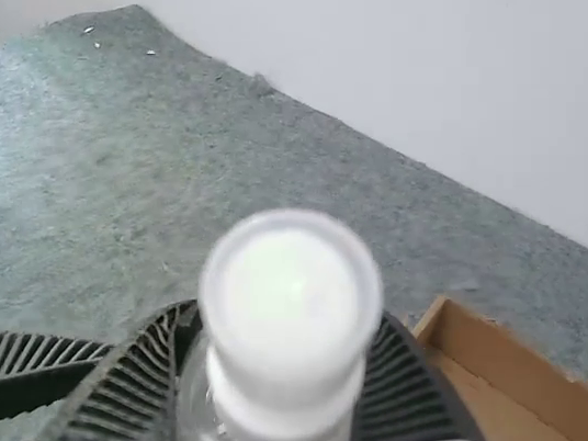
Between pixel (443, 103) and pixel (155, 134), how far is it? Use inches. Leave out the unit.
10.3

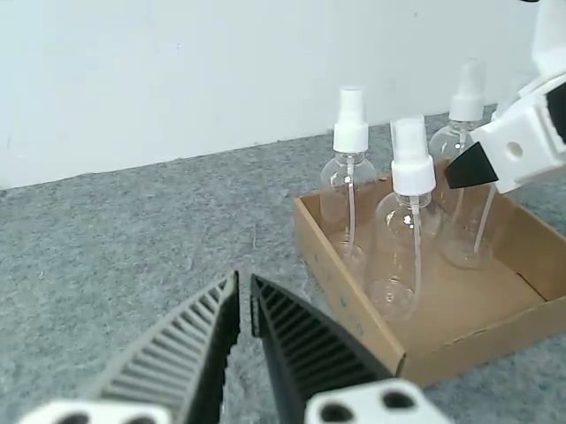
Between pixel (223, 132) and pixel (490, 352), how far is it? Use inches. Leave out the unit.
13.7

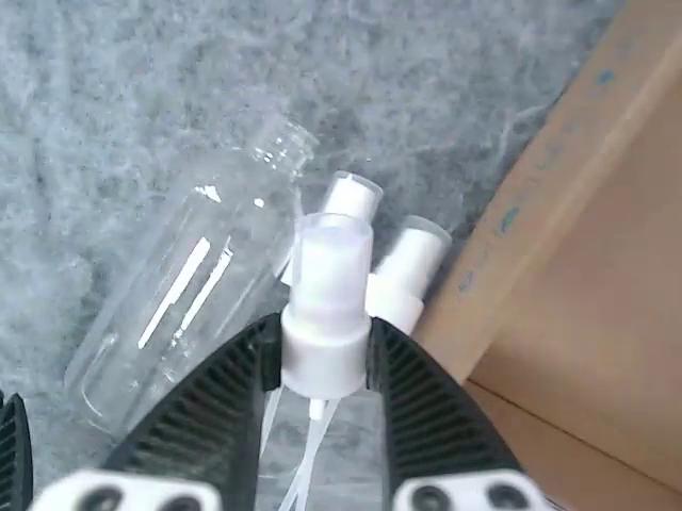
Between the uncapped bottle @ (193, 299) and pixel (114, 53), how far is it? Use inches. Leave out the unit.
3.5

